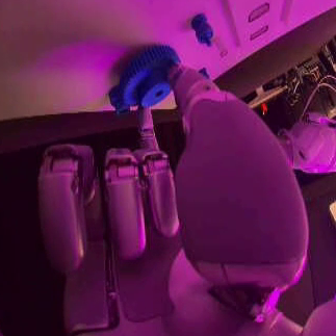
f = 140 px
How far does the camera sit from the spot at pixel [98, 44]? Round it. Tell me briefly. Answer: That's 7 centimetres.
i need the depth for the small blue peg near [203, 26]
Round it. Tell me briefly. Answer: Somewhere near 8 centimetres.
Along the camera's optical axis, how much farther is the spot at pixel [103, 101] than the gear near [148, 78]? Round it. Tell me briefly. Answer: The spot at pixel [103, 101] is farther by 3 centimetres.
I'm checking: the spot at pixel [71, 104] further than 7.7 centimetres from the camera? Reply YES or NO. Answer: YES.
Estimate how far from the lens the spot at pixel [84, 17] is. Round it. Tell me briefly. Answer: Around 5 centimetres.
